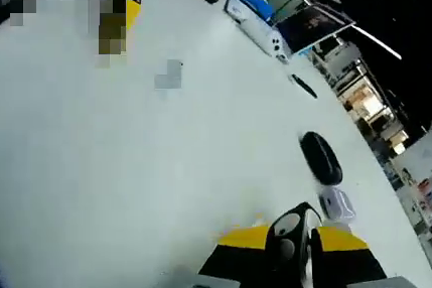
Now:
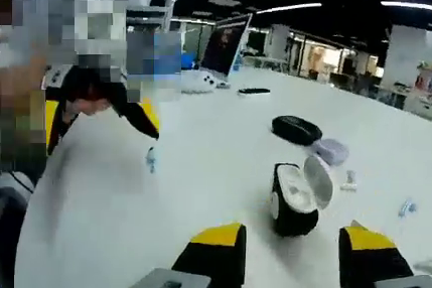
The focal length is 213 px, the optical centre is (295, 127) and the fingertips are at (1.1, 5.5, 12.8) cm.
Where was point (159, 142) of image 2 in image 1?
[192, 62]
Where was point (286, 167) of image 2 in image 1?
[311, 214]
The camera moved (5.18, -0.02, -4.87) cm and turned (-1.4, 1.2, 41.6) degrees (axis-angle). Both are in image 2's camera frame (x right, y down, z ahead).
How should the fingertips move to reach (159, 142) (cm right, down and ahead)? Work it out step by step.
Same point in image 1: (192, 62)
Lens distortion: too large to triangulate
Estimated depth ≈ 25.2 cm
Right of the camera ≈ -18.9 cm
Down from the camera ≈ 2.1 cm
From the fingertips = (right, down, depth) − fingertips = (-18.9, 2.1, 25.2) − (1.1, 5.5, 12.8) = (-20.0, -3.4, 12.4) cm
Would the fingertips close on that exact spot? no
